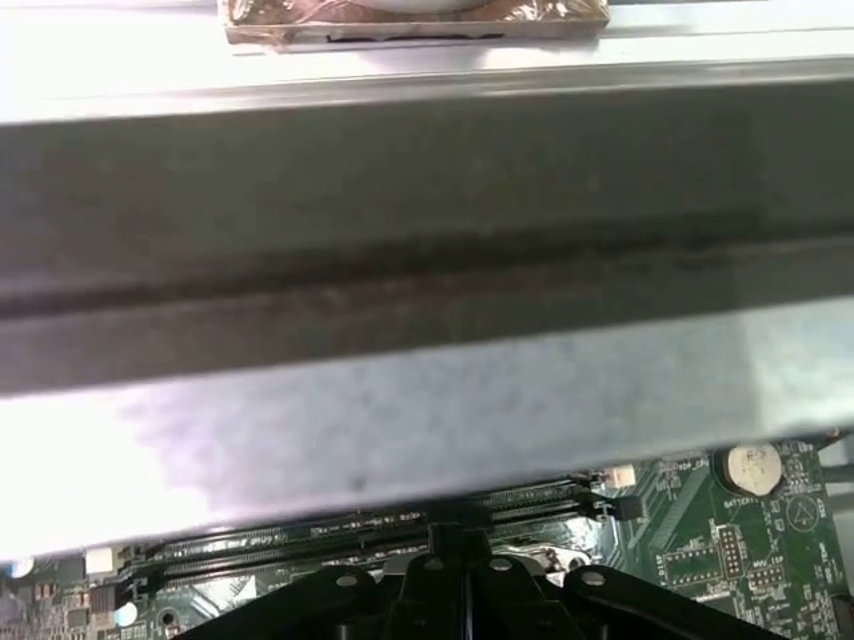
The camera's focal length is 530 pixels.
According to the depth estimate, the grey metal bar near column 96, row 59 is 20.0 centimeters from the camera.
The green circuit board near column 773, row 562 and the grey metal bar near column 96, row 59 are 30.8 centimeters apart.
